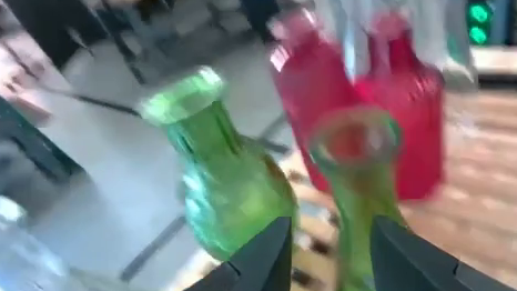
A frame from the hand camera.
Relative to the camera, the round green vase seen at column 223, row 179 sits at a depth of 20 cm.
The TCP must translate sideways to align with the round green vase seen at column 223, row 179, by 6 cm to the left.
